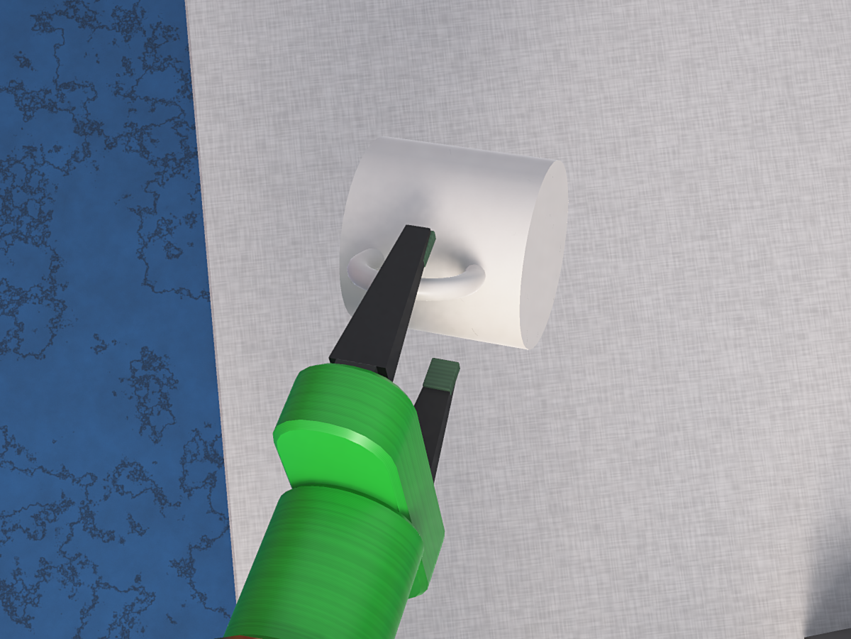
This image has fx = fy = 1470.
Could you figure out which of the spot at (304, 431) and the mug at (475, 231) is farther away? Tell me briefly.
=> It's the mug at (475, 231).
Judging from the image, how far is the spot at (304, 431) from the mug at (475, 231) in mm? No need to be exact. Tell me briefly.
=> Around 139 millimetres, point to point.
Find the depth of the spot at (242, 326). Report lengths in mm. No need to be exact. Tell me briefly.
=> That's 1019 millimetres.
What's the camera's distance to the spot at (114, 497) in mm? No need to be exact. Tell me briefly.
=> Roughly 1772 millimetres from the viewpoint.
